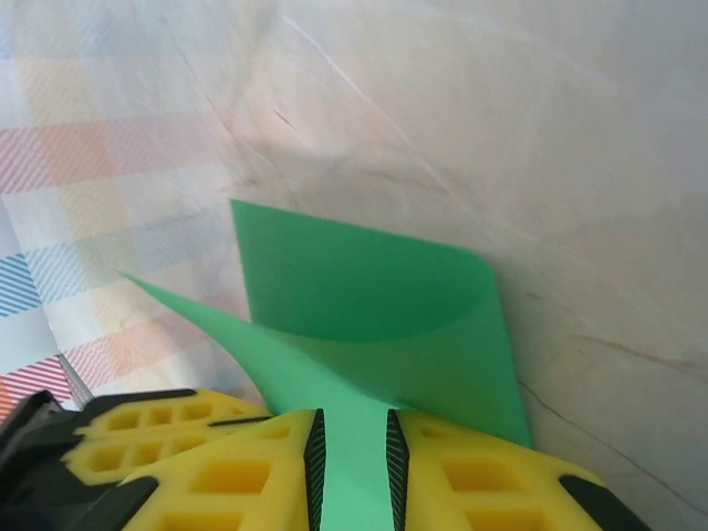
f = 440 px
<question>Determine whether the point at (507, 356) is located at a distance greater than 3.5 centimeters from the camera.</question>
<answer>Yes</answer>
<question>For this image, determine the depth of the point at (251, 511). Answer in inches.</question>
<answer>Approximately 2.2 inches.</answer>
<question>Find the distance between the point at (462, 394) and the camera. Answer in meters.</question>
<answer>It's roughly 0.084 meters from the lens.</answer>
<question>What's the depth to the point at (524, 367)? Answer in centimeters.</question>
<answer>That's 7.7 centimeters.</answer>
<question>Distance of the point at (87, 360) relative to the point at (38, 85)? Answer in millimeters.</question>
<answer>312 millimeters or so.</answer>
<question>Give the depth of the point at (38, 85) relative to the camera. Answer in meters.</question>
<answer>0.258 meters or so.</answer>
